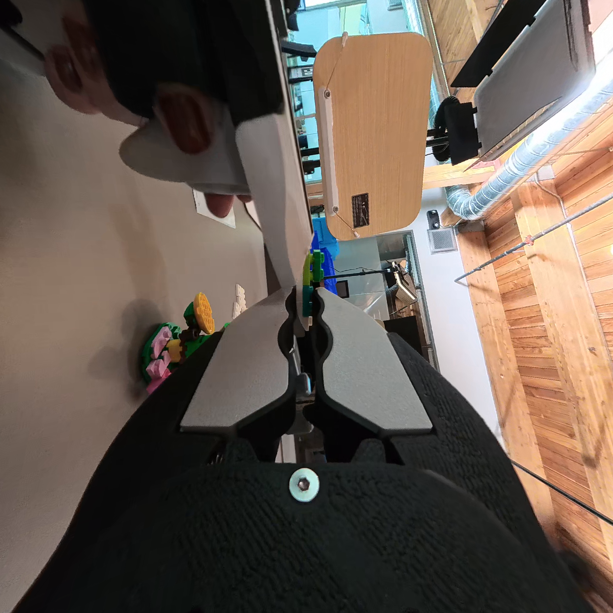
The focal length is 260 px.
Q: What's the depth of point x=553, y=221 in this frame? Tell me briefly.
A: Around 8.6 feet.
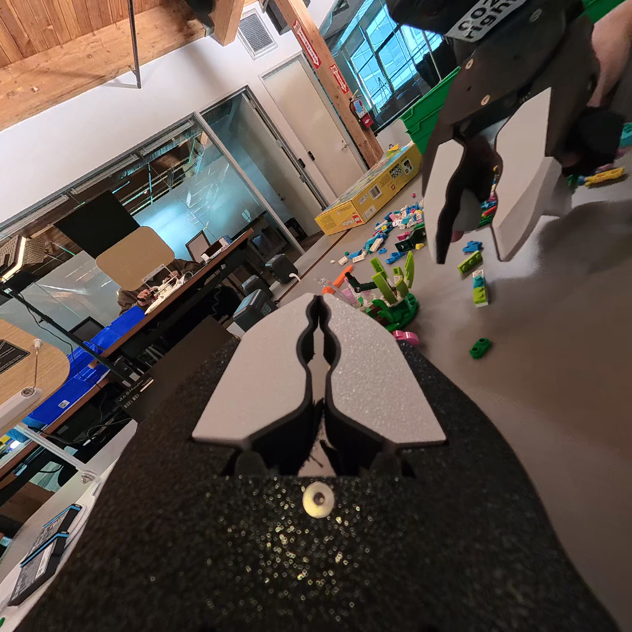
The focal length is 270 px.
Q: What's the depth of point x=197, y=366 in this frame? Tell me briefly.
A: Around 1.9 feet.
